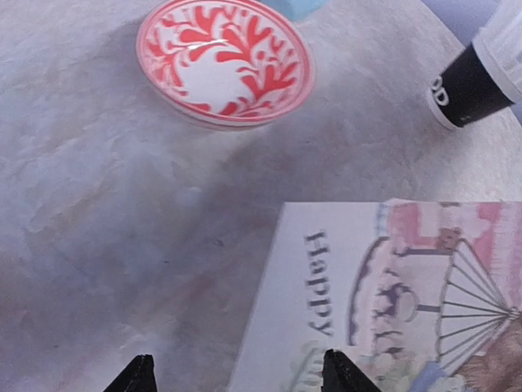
In gripper coordinates, the offset from the fingertips to the red-and-white patterned bowl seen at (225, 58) is 0.8 cm left, 9.4 cm up and 19.2 cm forward.
